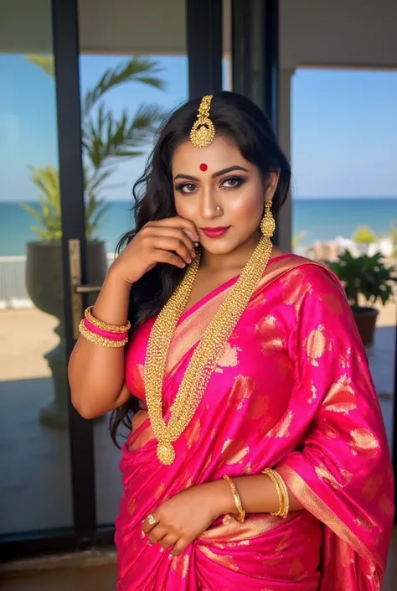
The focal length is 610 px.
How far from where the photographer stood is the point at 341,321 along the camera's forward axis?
3.29 ft

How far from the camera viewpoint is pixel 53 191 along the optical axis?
2.20m

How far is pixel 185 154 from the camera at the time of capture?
1046 millimetres

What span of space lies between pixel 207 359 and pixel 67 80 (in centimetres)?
142

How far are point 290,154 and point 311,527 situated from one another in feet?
12.2

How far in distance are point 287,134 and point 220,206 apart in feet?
11.5

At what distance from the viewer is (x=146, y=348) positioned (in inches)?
43.6

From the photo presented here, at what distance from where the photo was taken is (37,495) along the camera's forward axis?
2.42 m

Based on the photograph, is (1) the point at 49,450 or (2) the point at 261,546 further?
(1) the point at 49,450

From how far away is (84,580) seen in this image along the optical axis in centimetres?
222

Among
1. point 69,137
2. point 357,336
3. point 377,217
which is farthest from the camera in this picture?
point 377,217

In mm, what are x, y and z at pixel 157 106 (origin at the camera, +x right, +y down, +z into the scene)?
(-148, -692, 2234)

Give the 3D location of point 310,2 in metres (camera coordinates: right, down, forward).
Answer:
(0.80, -2.09, 4.35)

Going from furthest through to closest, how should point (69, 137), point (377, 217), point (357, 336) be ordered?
point (377, 217)
point (69, 137)
point (357, 336)

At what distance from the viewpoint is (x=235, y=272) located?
44.9 inches

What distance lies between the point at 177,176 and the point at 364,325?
4.58m

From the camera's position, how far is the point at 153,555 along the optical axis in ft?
3.51

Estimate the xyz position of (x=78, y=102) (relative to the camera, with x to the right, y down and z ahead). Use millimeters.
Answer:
(-411, -659, 2092)

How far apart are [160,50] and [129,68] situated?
130 mm

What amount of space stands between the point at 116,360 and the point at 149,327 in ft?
0.29

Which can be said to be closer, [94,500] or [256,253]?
[256,253]

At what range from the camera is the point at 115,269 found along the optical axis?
1.07 m

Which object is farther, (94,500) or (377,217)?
(377,217)
